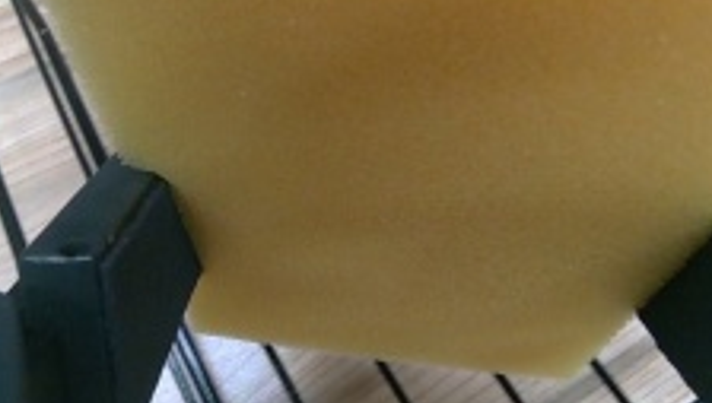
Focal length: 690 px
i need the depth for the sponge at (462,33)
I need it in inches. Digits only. 2.0
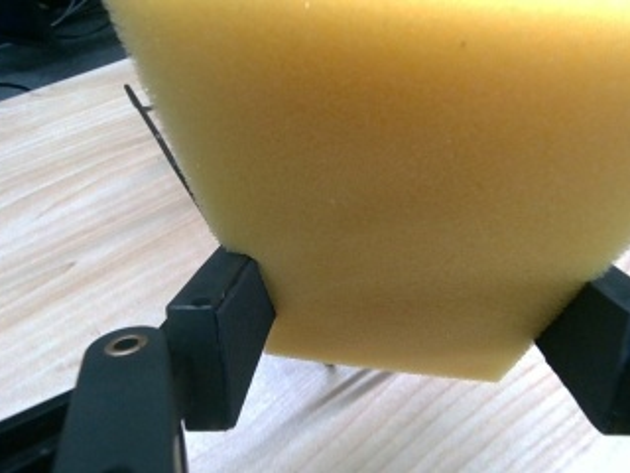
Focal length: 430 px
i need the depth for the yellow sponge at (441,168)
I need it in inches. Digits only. 2.0
